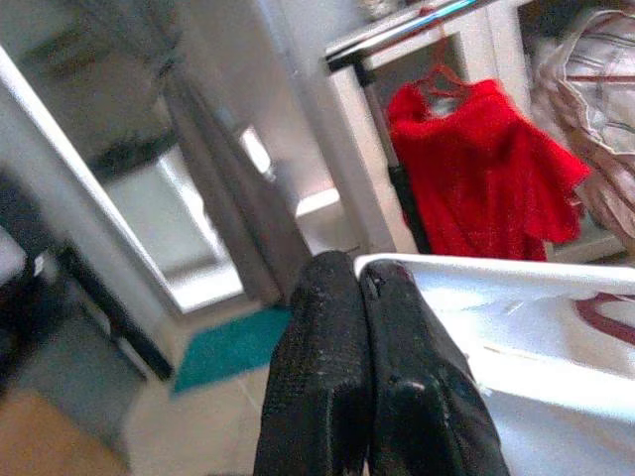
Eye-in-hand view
[INFO] the surface at [467, 52] z distance from camera: 87.7 cm.
[INFO] cloth (x, y): [471, 169]
